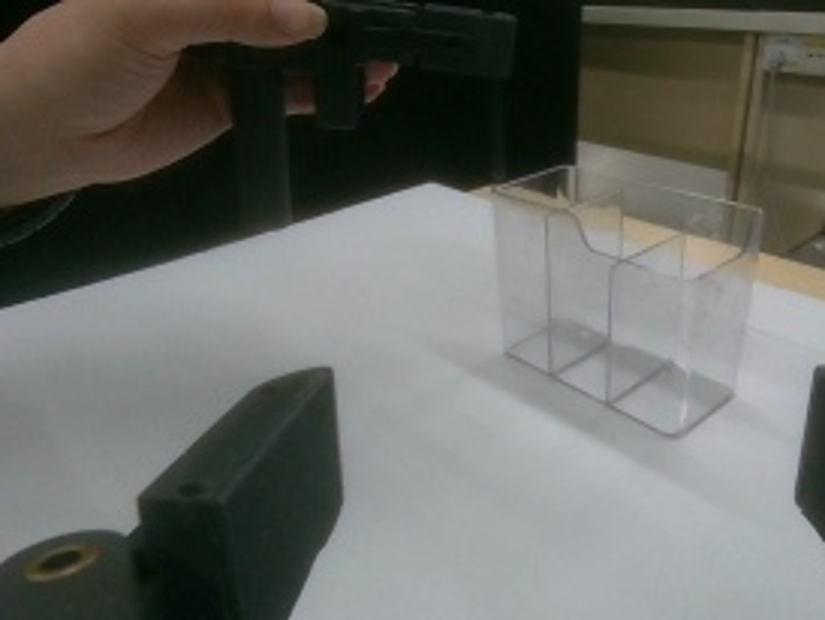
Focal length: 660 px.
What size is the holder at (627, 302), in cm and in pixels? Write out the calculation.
Actual span: about 13.3 cm
Opposite edges: (498, 271), (744, 328)
Span in pixels = sqrt((744 - 498)^2 + (328 - 271)^2) = 253 px
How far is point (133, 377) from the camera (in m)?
0.39
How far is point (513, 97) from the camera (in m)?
1.25
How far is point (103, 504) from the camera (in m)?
0.30
